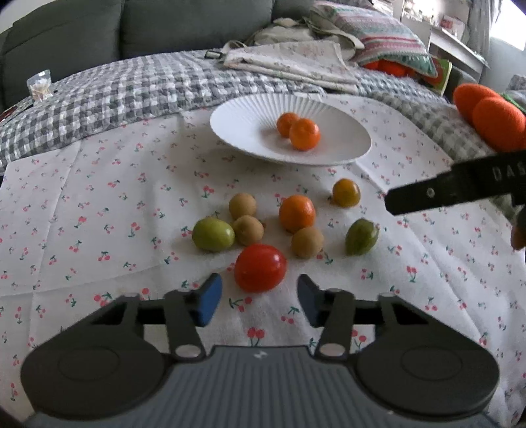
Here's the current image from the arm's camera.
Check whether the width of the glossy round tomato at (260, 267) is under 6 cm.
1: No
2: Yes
2

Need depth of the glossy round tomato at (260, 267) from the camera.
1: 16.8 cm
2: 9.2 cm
1

